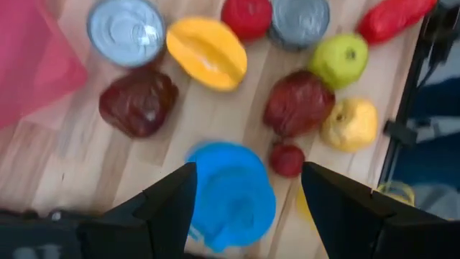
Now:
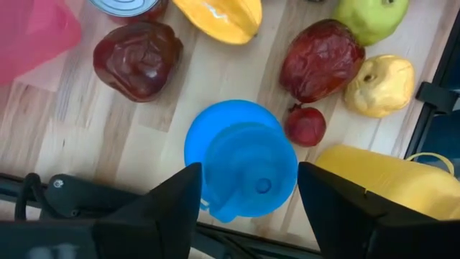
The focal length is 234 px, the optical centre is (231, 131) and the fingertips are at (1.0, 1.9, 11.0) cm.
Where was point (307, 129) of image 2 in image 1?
[288, 163]
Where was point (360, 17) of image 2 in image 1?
[330, 68]
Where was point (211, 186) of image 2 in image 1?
[205, 217]
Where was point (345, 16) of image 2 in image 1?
[317, 67]
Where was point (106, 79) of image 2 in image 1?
[108, 120]
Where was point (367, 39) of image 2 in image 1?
[337, 84]
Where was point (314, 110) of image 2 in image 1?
[294, 147]
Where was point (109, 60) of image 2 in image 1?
[114, 104]
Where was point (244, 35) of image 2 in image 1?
[232, 81]
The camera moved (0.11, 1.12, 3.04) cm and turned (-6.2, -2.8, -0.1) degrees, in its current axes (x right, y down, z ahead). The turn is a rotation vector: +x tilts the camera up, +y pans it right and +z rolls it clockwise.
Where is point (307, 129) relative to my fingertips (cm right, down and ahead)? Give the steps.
Same point in image 1: (288, 163)
Lens distortion: small
Without the rotation = (288, 163) rotated by (6.2, 2.8, 0.1) degrees = (300, 138)
Shift in y = 138 − 129 = 9 px, too small to triangulate
Depth by eye ≈ 26.2 cm
Right of the camera = (x − centre x) × depth / focal length = (307 − 231) × 26.2 / 234 = 8.5 cm
Down from the camera = (y − centre y) × depth / focal length = (129 − 131) × 26.2 / 234 = -0.2 cm
Offset = (right, down, depth) − fingertips = (8.5, -0.2, 26.2) − (1.0, 1.9, 11.0) = (7.5, -2.1, 15.2) cm
Between the fingers? no
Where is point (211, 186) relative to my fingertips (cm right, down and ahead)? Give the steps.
Same point in image 1: (205, 217)
Lens distortion: small
Without the rotation = (205, 217) rotated by (6.2, 2.8, 0.1) degrees = (217, 189)
Shift in x = 217 − 211 = 6 px, too small to triangulate
Depth by eye ≈ 10.4 cm
Right of the camera = (x − centre x) × depth / focal length = (211 − 231) × 10.4 / 234 = -0.9 cm
Down from the camera = (y − centre y) × depth / focal length = (186 − 131) × 10.4 / 234 = 2.4 cm
Offset = (right, down, depth) − fingertips = (-0.9, 2.4, 10.4) − (1.0, 1.9, 11.0) = (-1.9, 0.5, -0.6) cm
Between the fingers? yes
